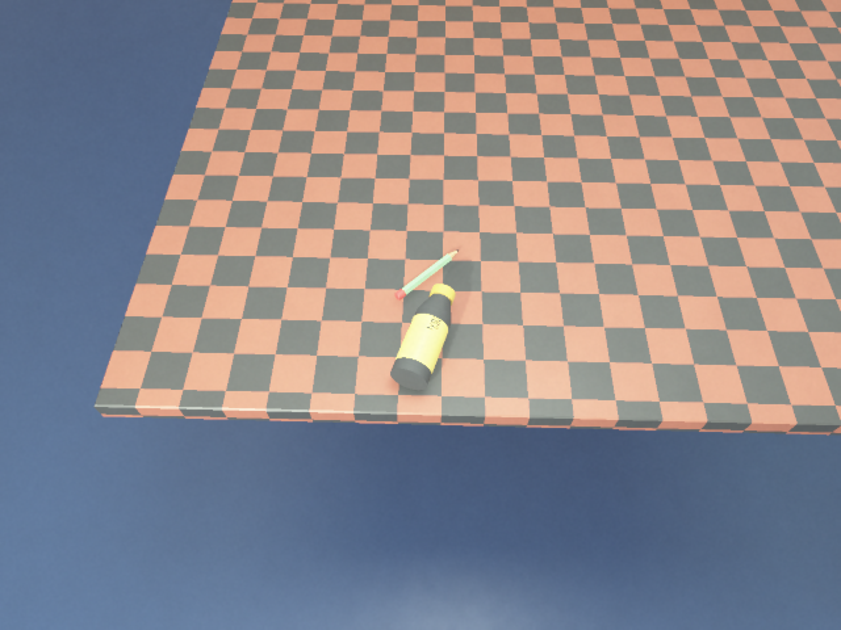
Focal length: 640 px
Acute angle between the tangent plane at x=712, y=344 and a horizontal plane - 0 degrees
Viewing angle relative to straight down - 34 degrees
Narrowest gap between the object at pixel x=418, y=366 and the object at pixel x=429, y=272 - 2.7 cm
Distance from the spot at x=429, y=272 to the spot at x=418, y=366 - 16.0 cm
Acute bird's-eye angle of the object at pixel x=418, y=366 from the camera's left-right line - 71 degrees
